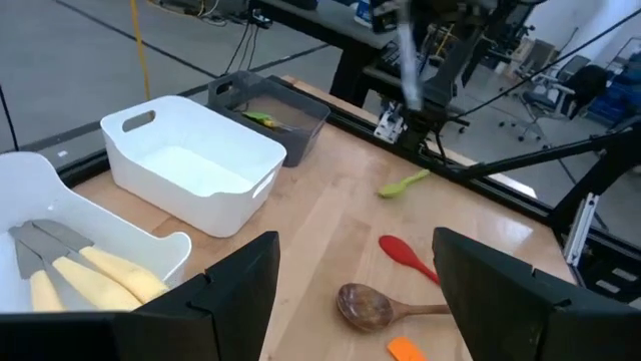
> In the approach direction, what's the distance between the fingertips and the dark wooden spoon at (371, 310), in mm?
188 mm ahead.
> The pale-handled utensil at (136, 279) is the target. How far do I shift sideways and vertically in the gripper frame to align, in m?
The gripper should go 0.141 m left and 0.085 m down.
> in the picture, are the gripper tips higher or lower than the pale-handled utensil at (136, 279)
In the picture, the gripper tips appear higher than the pale-handled utensil at (136, 279).
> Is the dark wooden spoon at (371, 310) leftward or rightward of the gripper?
Right!
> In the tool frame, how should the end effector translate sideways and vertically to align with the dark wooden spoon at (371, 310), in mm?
The in-plane displacement from the gripper axis to the dark wooden spoon at (371, 310) amounts to 41 mm right and 195 mm down.
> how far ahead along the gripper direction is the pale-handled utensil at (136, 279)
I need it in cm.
Still 9.2 cm.
